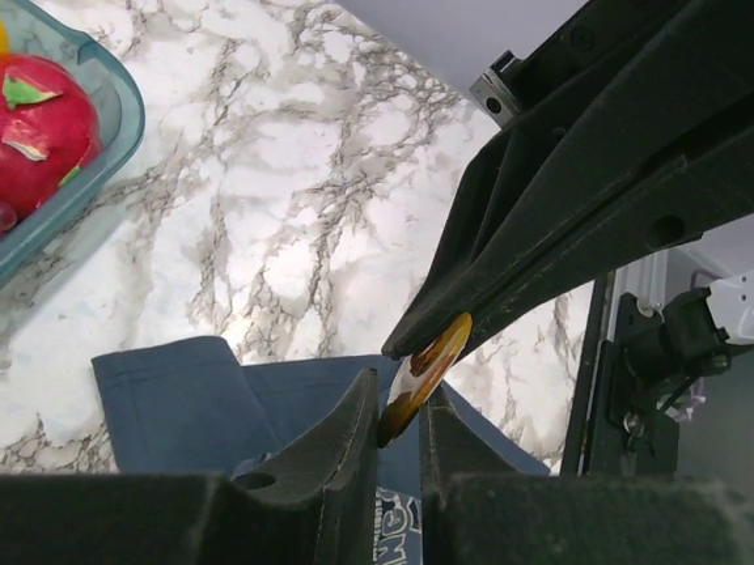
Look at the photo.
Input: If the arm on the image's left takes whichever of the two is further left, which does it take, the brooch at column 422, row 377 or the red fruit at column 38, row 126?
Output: the red fruit
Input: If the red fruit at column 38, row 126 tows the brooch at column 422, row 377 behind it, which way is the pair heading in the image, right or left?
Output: left
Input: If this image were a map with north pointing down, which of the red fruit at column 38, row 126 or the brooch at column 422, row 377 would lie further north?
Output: the brooch
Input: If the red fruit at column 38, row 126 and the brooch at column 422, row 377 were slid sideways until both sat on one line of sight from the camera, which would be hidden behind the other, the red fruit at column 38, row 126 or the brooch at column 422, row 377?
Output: the red fruit
